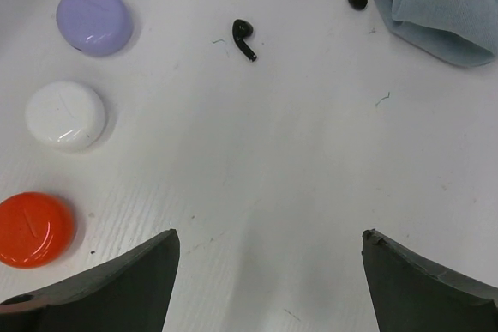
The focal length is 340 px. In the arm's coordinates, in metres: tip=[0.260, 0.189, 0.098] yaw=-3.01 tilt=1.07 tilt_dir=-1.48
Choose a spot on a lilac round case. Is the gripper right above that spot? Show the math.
Lilac round case: at (94, 20)
Where the gripper would land: (261, 245)
Offset right in the image ≈ -0.118 m
Offset up in the image ≈ 0.154 m
Image right, in the arm's axes = (cos(yaw), sin(yaw)) = (cos(-3.01), sin(-3.01)) = (-0.991, -0.131)
Image up, in the arm's axes = (-sin(yaw), cos(yaw)) = (0.131, -0.991)
Move = offset right × image right + offset up × image up = -0.118 × (-0.991, -0.131) + 0.154 × (0.131, -0.991) = (0.137, -0.137) m
Target = tip + move = (0.260, 0.189) + (0.137, -0.137) = (0.397, 0.052) m
Length of the move = √(0.137² + (-0.137)²) = 0.194 m
Lined up (within 0.02 m)? 0.194 ≥ 0.02, so no
